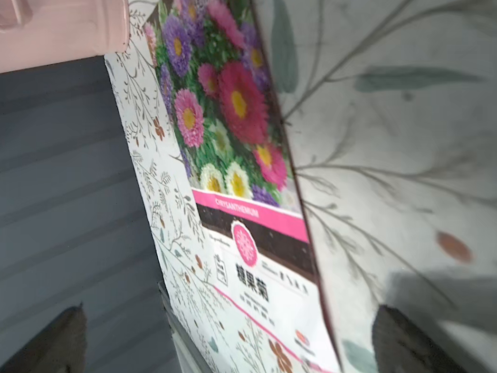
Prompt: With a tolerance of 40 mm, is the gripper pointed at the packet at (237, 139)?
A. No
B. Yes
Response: B. Yes

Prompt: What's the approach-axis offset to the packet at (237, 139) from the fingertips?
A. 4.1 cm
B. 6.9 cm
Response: B. 6.9 cm

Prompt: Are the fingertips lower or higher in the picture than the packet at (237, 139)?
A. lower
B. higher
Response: A. lower

